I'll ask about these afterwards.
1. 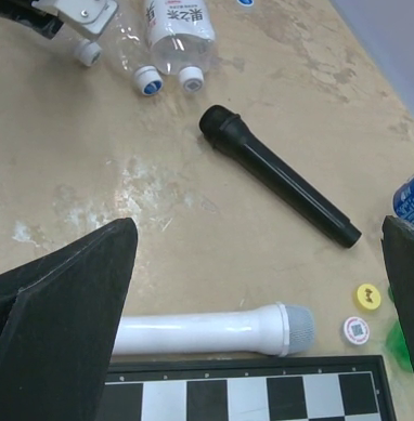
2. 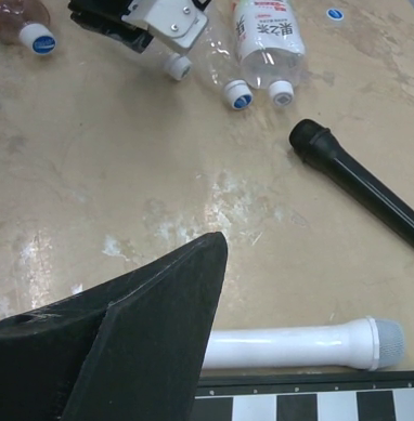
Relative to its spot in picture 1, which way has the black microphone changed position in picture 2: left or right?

Right

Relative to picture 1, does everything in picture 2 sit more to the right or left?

Right

